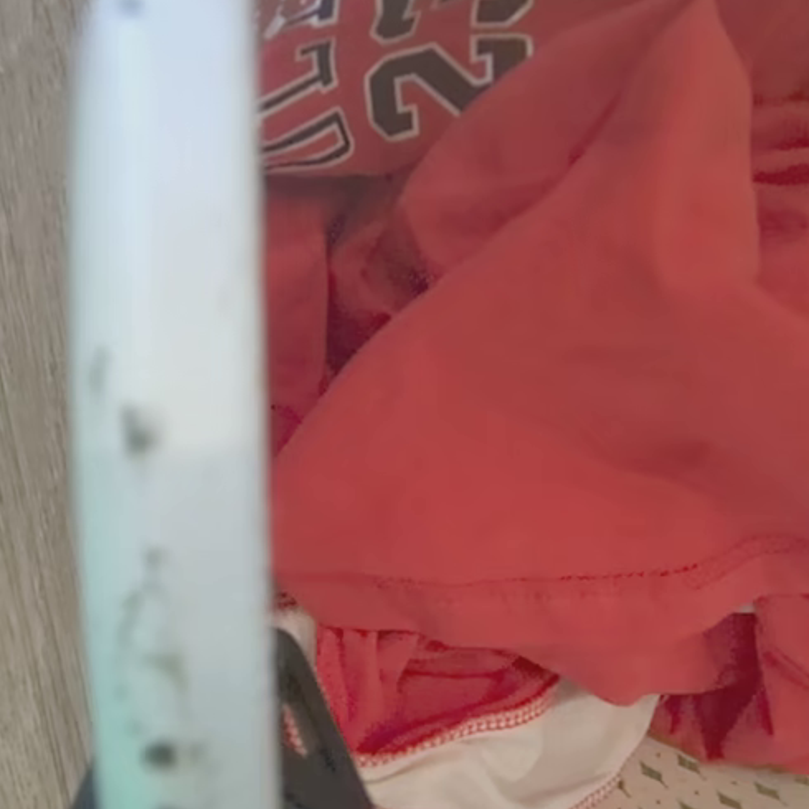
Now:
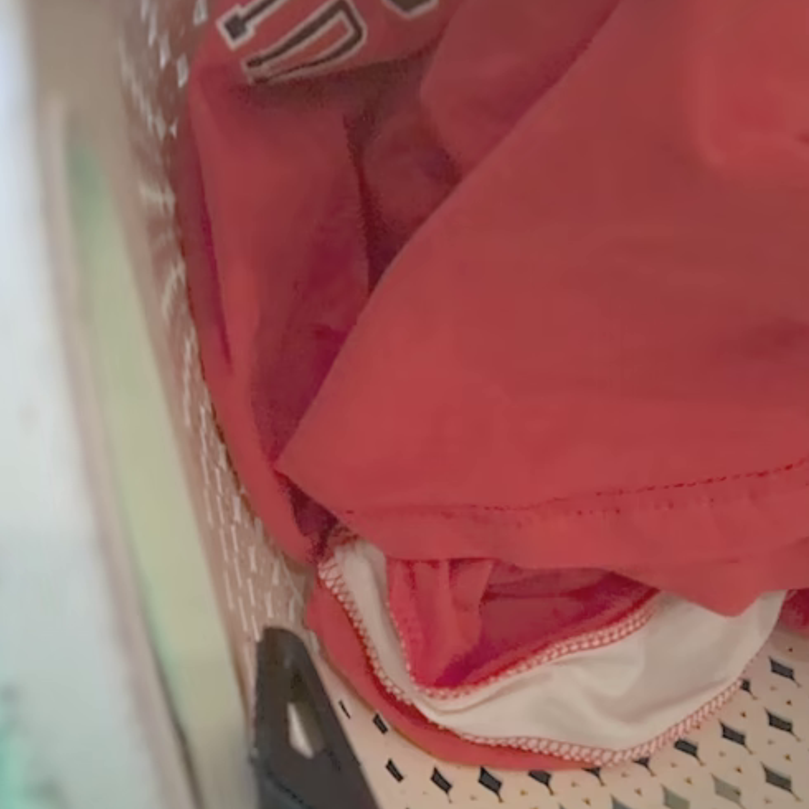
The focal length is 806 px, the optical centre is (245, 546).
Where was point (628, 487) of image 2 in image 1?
moved
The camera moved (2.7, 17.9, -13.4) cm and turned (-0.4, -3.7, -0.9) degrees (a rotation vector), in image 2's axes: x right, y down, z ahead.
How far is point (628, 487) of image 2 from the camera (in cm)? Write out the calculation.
Match in image 1: it moved, so can't triangulate
Depth by eye ≈ 14.6 cm
